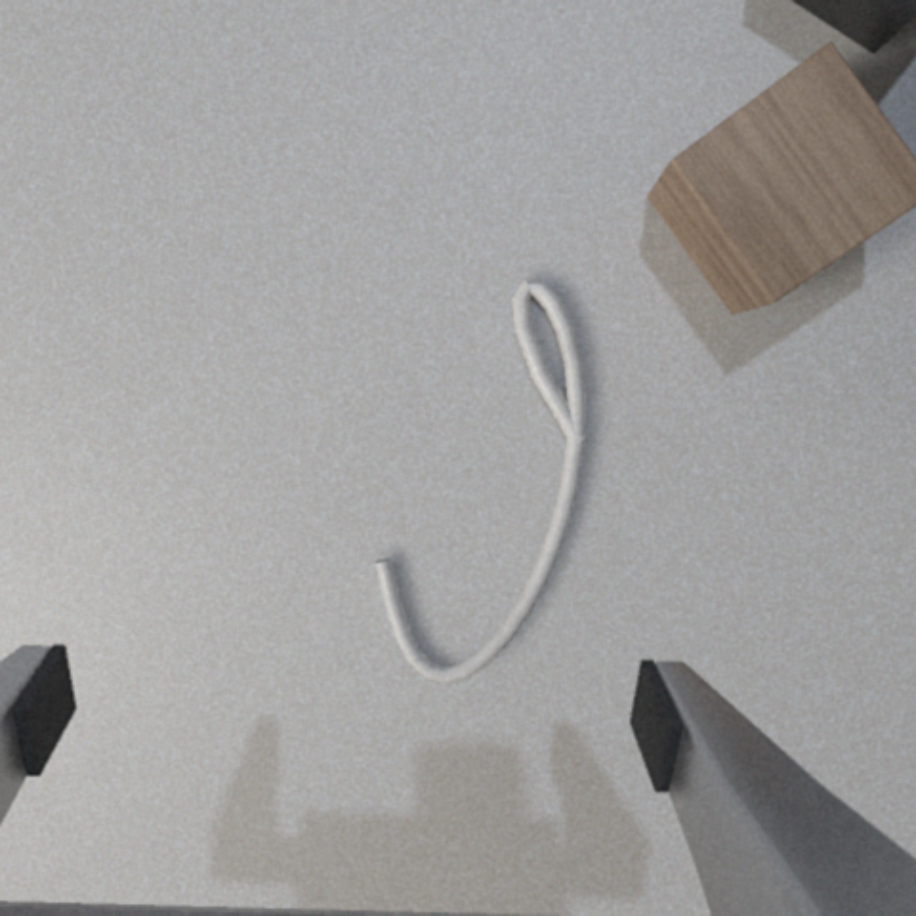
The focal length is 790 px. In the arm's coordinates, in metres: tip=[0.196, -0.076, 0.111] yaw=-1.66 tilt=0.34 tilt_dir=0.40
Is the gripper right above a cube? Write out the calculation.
Cube: pixel (789, 184)
Going straight down, the gripper lands at: (451, 510)
Error right in the picture ≈ 0.102 m
Error up in the picture ≈ 0.113 m
Picture right, in the arm's axes = (cos(yaw), sin(yaw)) = (cos(-1.66), sin(-1.66)) = (-0.089, -0.996)
Picture up, in the arm's axes = (-sin(yaw), cos(yaw)) = (0.996, -0.089)
Move = error right * picture right + error up * picture up = 0.102 * (-0.089, -0.996) + 0.113 * (0.996, -0.089) = (0.103, -0.112) m
Target = tip + move = (0.196, -0.076) + (0.103, -0.112) = (0.299, -0.188) m
Length of the move = sqrt(0.103^2 + (-0.112)^2) = 0.152 m
Lined up (within 0.02 m)? 0.152 >= 0.02, so no
